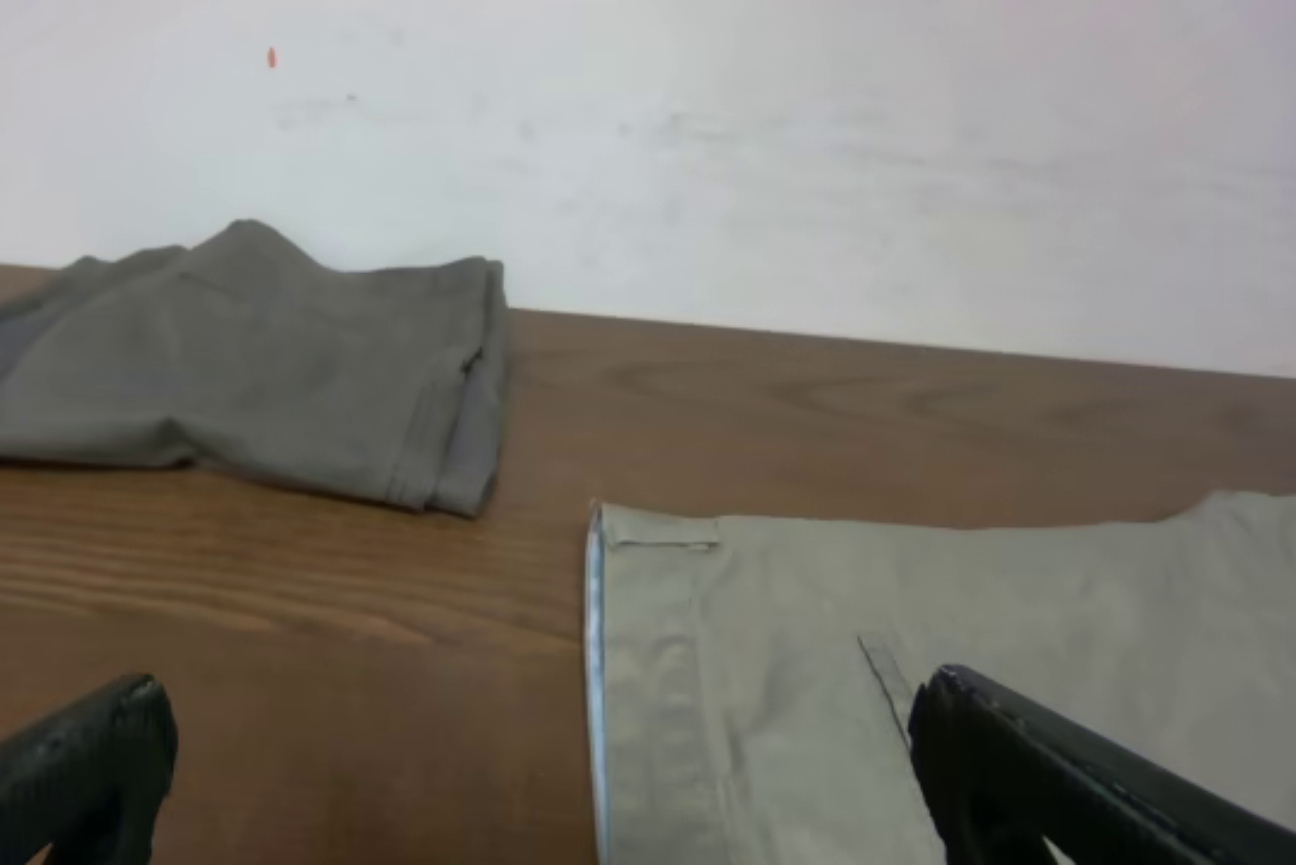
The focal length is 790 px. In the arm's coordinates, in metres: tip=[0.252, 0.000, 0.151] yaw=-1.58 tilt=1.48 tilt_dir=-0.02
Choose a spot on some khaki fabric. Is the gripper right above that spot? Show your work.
Khaki fabric: pixel (1135, 622)
Spot straight below the gripper: below the picture
Gap right in the picture ≈ 0.294 m
Gap up in the picture ≈ 0.201 m
Picture right, in the arm's axes = (cos(yaw), sin(yaw)) = (cos(-1.58), sin(-1.58)) = (-0.009, -1.000)
Picture up, in the arm's axes = (-sin(yaw), cos(yaw)) = (1.000, -0.009)
Move = gap right × picture right + gap up × picture up = 0.294 × (-0.009, -1.000) + 0.201 × (1.000, -0.009) = (0.198, -0.296) m
New position = tip + move = (0.252, 0.000) + (0.198, -0.296) = (0.450, -0.296) m
Distance to move = √(0.198² + (-0.296)²) = 0.356 m
Lined up (within 0.02 m)? 0.356 ≥ 0.02, so no
